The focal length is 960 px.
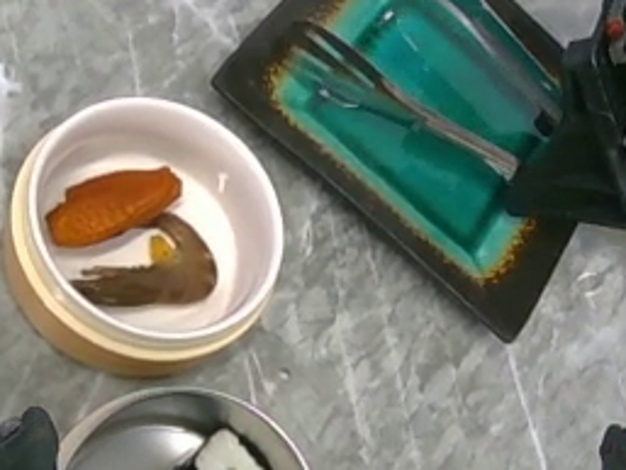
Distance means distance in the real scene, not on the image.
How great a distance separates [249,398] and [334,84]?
0.600 feet

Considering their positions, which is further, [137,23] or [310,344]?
[137,23]

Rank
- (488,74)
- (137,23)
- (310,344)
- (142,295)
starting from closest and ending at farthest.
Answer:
1. (142,295)
2. (310,344)
3. (137,23)
4. (488,74)

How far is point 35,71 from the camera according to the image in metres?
0.468

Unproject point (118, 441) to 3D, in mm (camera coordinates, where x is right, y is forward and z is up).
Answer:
(-81, 397, -87)

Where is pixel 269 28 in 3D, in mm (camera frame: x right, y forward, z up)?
(-22, 511, 107)

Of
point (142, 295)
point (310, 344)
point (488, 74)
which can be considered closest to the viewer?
point (142, 295)

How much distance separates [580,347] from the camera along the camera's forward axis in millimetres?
551

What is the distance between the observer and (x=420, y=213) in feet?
1.709

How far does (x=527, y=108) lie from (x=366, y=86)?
0.113m

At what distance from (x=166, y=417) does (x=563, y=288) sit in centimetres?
27.0

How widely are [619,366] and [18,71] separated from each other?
0.369 m

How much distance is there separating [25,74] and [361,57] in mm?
183

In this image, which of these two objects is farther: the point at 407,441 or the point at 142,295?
the point at 407,441

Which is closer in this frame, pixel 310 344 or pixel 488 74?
pixel 310 344

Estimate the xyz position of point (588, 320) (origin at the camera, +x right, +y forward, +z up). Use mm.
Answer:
(165, 561, -51)

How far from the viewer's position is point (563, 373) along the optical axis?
1.763 ft

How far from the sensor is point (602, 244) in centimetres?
59.1

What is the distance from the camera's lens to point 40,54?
0.473 metres

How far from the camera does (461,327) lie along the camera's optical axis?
518mm

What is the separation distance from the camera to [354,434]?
465 millimetres

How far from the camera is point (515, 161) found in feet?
1.776

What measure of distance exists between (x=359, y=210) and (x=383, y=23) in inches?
4.68
